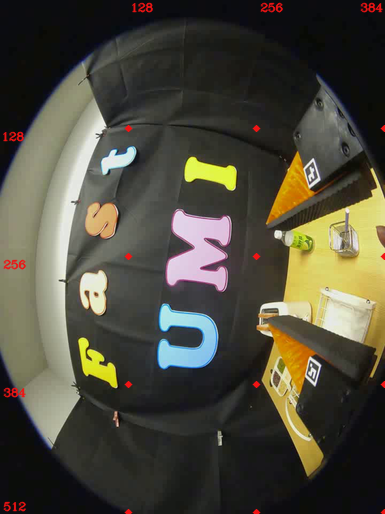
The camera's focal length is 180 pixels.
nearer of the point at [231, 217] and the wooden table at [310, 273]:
wooden table at [310, 273]
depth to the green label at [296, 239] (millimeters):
481
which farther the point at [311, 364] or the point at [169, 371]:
point at [169, 371]
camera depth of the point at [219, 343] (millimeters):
731
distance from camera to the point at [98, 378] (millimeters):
707
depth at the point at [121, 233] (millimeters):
781
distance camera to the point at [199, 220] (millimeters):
779
